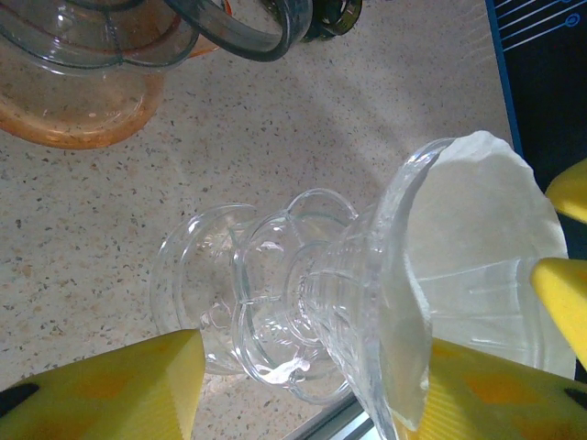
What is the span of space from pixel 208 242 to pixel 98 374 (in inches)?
6.81

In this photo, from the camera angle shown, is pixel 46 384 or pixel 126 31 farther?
pixel 126 31

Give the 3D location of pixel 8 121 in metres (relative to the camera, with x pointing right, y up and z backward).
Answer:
(-0.144, 0.050, -0.179)

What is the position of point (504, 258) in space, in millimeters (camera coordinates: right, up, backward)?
(84, -16, -141)

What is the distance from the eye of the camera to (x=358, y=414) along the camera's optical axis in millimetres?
307

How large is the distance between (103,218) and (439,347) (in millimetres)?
191

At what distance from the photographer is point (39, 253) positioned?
18.3 centimetres

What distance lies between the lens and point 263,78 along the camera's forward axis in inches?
11.13

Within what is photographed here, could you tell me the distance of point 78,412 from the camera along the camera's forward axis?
57mm

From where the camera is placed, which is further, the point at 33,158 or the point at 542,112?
the point at 542,112

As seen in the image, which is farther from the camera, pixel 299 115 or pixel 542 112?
pixel 542 112

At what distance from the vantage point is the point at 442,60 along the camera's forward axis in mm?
463

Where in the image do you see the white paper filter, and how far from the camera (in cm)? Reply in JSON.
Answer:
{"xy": [477, 229], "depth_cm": 13.6}

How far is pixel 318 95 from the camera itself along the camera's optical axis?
31.8 centimetres

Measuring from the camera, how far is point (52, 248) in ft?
0.614

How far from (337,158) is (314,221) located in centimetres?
6.9

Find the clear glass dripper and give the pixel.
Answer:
[293,302]

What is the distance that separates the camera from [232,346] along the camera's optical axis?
0.243 metres

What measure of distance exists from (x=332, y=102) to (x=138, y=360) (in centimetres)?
29.7
